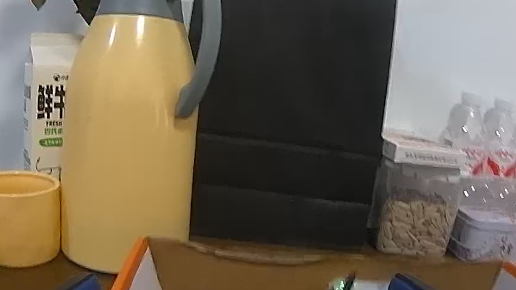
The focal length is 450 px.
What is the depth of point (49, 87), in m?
0.478
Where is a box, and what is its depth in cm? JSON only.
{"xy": [51, 49], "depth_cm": 48.6}
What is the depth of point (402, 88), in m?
0.646
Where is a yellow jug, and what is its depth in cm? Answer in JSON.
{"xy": [135, 87], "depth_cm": 40.0}
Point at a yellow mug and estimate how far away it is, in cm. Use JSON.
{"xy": [14, 208], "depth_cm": 39.2}
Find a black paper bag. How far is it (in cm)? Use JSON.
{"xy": [293, 107], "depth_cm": 54.8}
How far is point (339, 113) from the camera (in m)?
0.543
